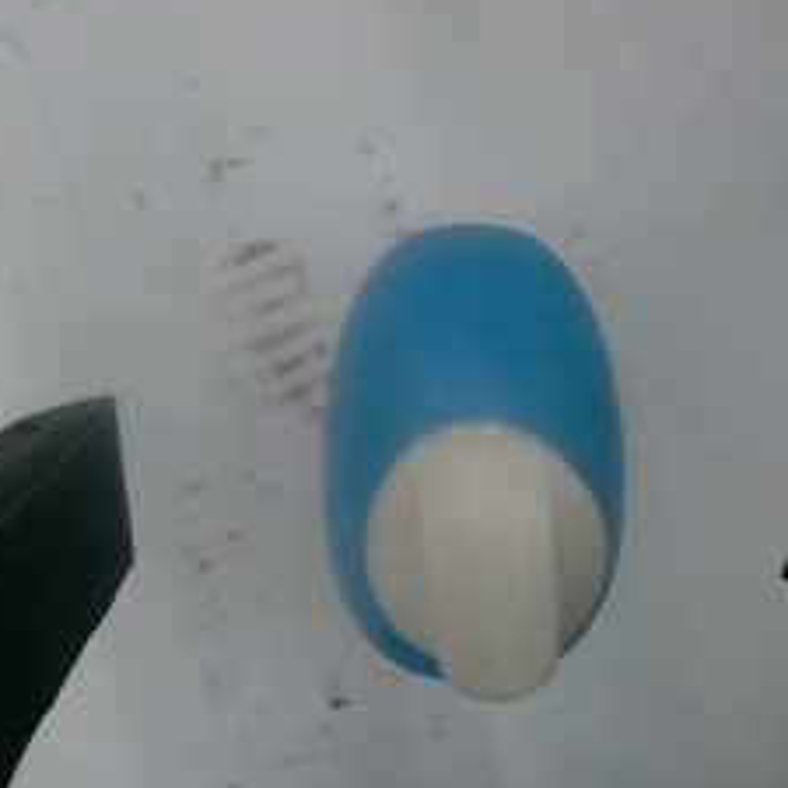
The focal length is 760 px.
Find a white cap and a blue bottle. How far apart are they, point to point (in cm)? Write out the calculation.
White cap: pixel (488, 548), depth ≈ 9.6 cm
Blue bottle: pixel (471, 422), depth ≈ 11.0 cm
Difference across the image ≈ 1.5 cm
Depth difference = 11.0 - 9.6 = 1.4 cm
Total distance = √(difference across the image² + depth difference²) = √(1.5² + 1.4²) = 2.1 cm
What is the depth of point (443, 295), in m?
0.127
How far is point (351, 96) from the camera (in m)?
0.284
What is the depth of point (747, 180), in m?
0.279
